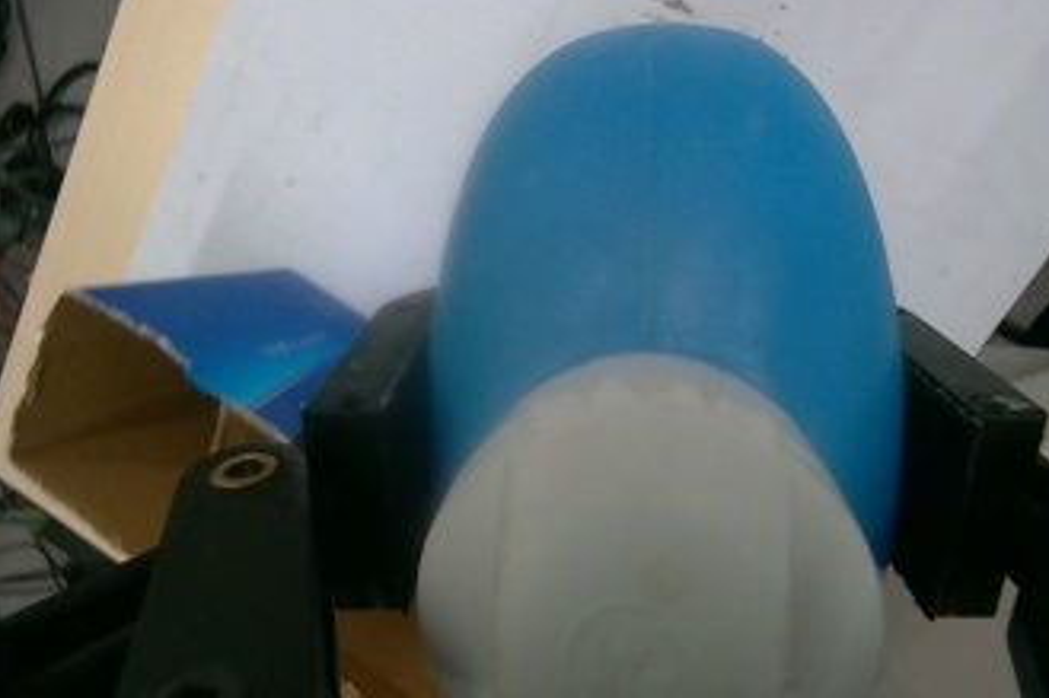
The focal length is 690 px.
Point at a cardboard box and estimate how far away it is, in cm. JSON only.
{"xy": [151, 399], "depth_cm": 40.5}
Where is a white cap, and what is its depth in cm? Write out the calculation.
Position in the image: (648, 565)
Opposite edges: (435, 525), (856, 525)
Size in the image = 856 - 435 = 421 px
Physical size: about 3.7 cm
Distance = focal length * physical size / size in the image = 690 * 3.7 / 421 = 6.1 cm
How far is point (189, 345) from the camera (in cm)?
31.9
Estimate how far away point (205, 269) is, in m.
0.478
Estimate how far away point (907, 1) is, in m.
0.357
